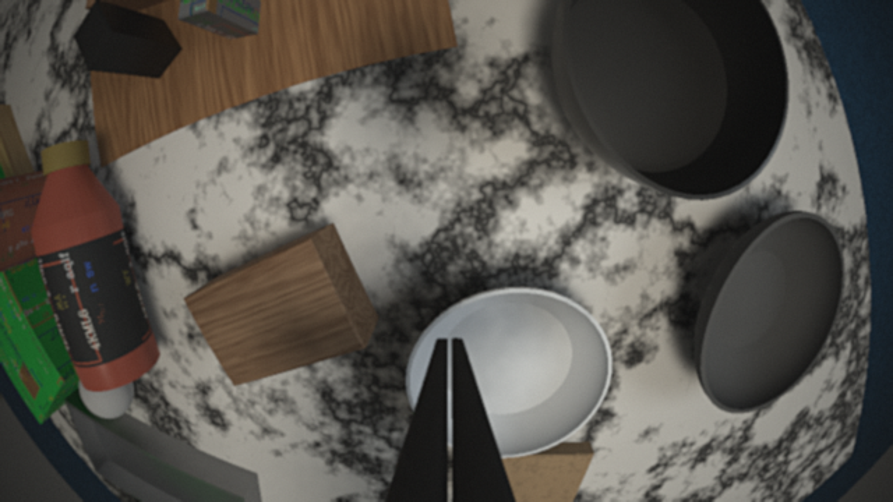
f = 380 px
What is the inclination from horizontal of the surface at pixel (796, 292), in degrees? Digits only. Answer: 30
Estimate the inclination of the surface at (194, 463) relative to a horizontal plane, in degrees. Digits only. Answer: 90
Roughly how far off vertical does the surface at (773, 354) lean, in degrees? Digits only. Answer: 52
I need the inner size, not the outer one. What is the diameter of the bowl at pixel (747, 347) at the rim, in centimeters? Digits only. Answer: 10.5
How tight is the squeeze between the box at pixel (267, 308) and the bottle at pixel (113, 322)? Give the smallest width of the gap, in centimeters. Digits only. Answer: 4.7
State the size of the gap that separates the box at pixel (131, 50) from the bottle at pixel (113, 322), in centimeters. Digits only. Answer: 4.7
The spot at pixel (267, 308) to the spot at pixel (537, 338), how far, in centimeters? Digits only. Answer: 12.0
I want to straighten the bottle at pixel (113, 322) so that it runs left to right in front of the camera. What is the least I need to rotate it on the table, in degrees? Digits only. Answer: 85
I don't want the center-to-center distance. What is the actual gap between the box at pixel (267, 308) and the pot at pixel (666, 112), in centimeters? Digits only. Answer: 10.3
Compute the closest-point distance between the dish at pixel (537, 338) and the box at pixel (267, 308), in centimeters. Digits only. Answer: 1.8
